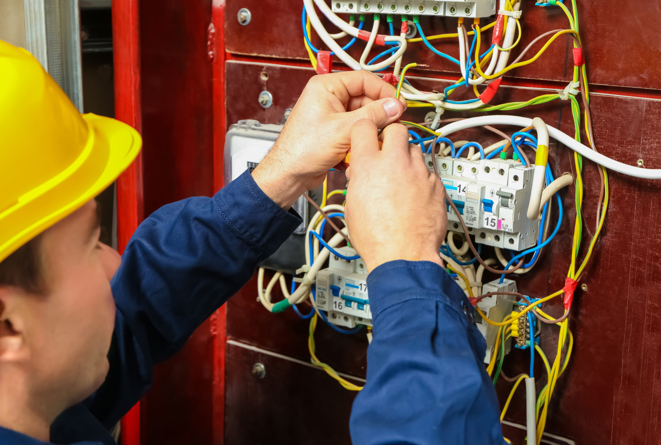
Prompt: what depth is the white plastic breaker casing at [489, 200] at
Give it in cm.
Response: About 92.8 centimeters

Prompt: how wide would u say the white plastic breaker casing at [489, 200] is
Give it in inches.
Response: About 3.5 inches

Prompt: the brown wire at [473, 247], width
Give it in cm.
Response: About 0.4 centimeters

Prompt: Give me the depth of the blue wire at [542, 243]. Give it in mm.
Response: About 956 millimeters

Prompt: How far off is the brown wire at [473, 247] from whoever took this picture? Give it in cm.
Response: About 94.9 centimeters

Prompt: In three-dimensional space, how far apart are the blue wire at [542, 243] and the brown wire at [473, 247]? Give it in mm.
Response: About 70 millimeters

